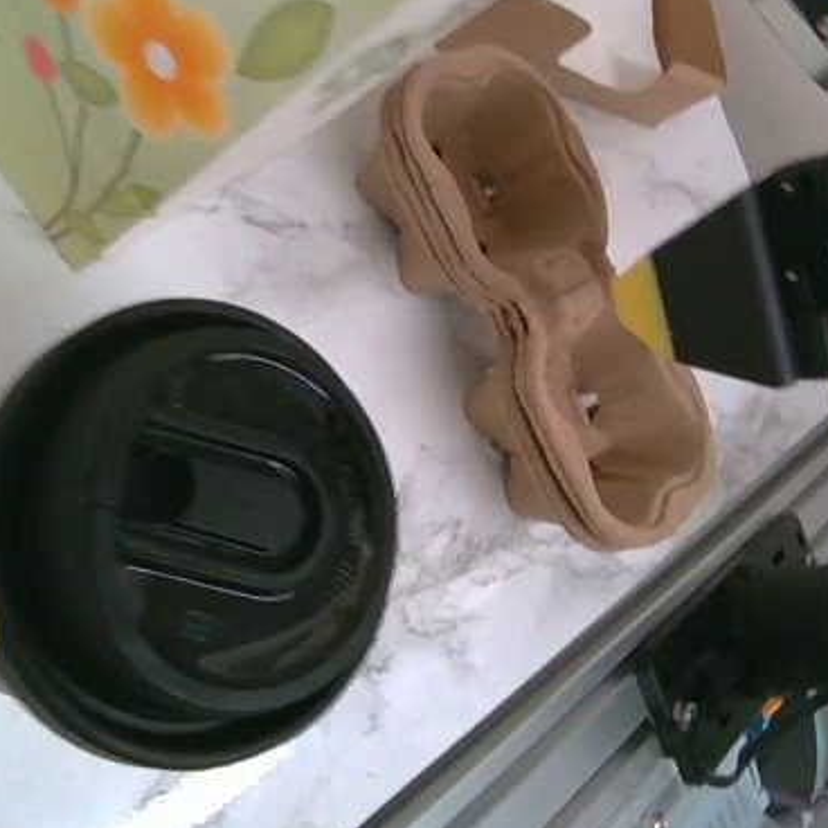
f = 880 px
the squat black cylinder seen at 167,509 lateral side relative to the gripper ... left
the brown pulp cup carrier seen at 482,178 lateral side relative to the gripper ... right
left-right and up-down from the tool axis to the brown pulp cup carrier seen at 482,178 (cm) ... right: 2.3 / down: 6.7
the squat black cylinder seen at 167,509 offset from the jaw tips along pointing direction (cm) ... 4.6
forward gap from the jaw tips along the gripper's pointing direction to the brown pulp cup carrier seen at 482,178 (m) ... 0.321
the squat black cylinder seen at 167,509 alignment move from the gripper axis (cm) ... left: 4.4 / down: 2.7
